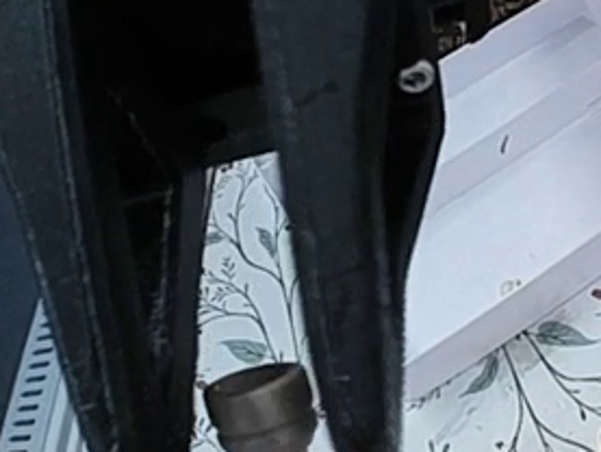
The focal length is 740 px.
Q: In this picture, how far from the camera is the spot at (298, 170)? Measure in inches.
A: The depth is 3.1 in.
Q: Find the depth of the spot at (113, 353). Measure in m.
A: Close to 0.077 m.
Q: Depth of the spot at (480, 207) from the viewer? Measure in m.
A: Somewhere near 0.420 m.
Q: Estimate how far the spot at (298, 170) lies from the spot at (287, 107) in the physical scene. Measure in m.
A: Around 0.007 m.
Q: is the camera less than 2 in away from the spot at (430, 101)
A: no
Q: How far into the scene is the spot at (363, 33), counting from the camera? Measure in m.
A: I'd say 0.080 m.
